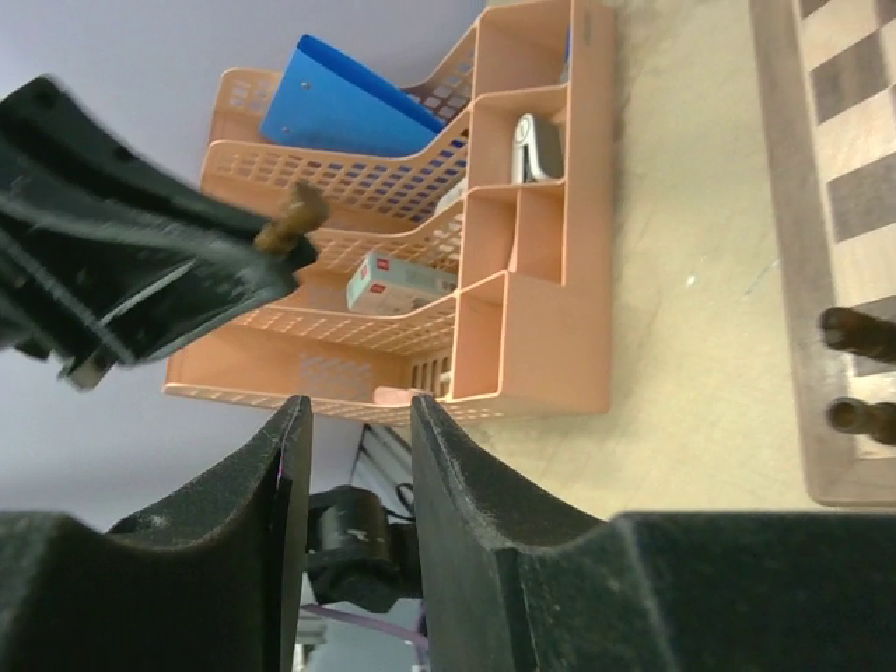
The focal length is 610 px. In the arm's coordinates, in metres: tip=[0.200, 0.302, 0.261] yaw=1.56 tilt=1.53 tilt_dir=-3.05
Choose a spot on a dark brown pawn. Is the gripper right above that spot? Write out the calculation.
Dark brown pawn: pixel (860, 335)
Where the gripper would land: right of the picture
Offset right in the picture: about 0.019 m (measured parallel to the ground, though from here the point appears left of the landing spot)
Offset up in the picture: about 0.057 m
Picture right, in the arm's axes = (cos(yaw), sin(yaw)) = (cos(1.56), sin(1.56)) = (0.011, 1.000)
Picture up, in the arm's axes = (-sin(yaw), cos(yaw)) = (-1.000, 0.011)
Move = offset right * picture right + offset up * picture up = 0.019 * (0.011, 1.000) + 0.057 * (-1.000, 0.011) = (-0.057, 0.020) m
Target = tip + move = (0.200, 0.302) + (-0.057, 0.020) = (0.143, 0.322) m
Distance to move = sqrt((-0.057)^2 + 0.020^2) = 0.060 m
Lined up (within 0.02 m)? 0.060 >= 0.02, so no
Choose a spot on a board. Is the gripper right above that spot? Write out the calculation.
Board: pixel (851, 55)
Where the gripper would land: right of the picture
Offset right in the picture: about 0.059 m (measured parallel to the ground, though from here the point appears left of the landing spot)
Offset up in the picture: about 0.192 m
Picture right, in the arm's axes = (cos(yaw), sin(yaw)) = (cos(1.56), sin(1.56)) = (0.011, 1.000)
Picture up, in the arm's axes = (-sin(yaw), cos(yaw)) = (-1.000, 0.011)
Move = offset right * picture right + offset up * picture up = 0.059 * (0.011, 1.000) + 0.192 * (-1.000, 0.011) = (-0.191, 0.061) m
Target = tip + move = (0.200, 0.302) + (-0.191, 0.061) = (0.009, 0.363) m
Distance to move = sqrt((-0.191)^2 + 0.061^2) = 0.201 m
Lined up (within 0.02 m)? 0.201 >= 0.02, so no
